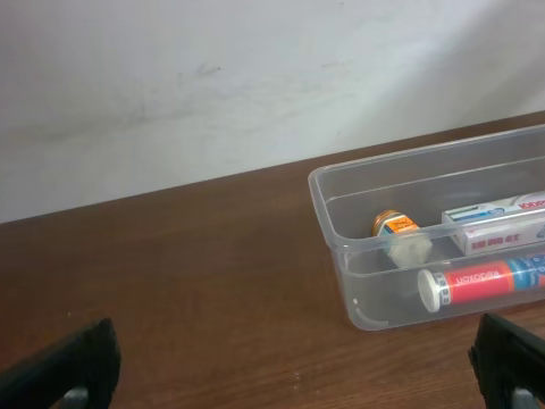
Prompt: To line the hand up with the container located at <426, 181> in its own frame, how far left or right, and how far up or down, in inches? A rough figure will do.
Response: right by 5, then down by 3

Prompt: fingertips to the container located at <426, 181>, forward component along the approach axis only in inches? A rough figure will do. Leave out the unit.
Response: 11

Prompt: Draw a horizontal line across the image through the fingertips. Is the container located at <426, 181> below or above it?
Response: above

